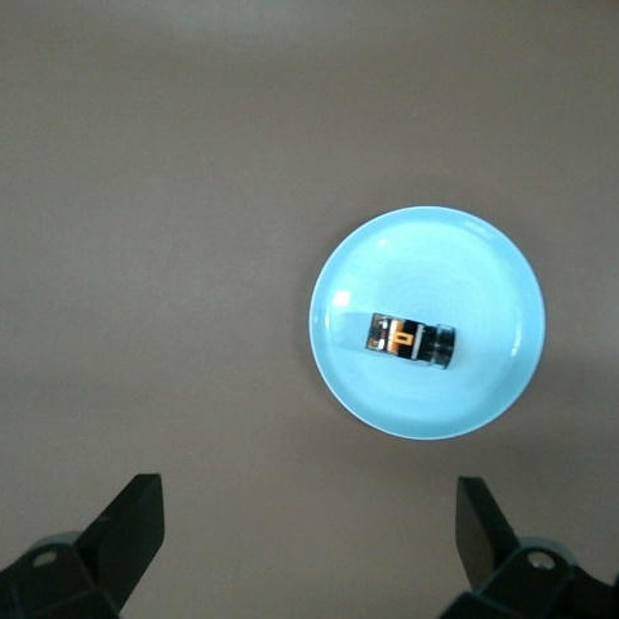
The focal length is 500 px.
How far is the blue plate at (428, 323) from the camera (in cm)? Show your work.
Real span: about 18.9 cm
Edge pixels: (308, 323), (544, 323)
Span in the image = 544 - 308 = 236 px
Distance from the camera = focal length * real span / span in the image = 500 * 18.9 / 236 = 40.0 cm
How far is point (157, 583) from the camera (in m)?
0.423
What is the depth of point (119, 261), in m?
0.428
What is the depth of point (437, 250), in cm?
41.4
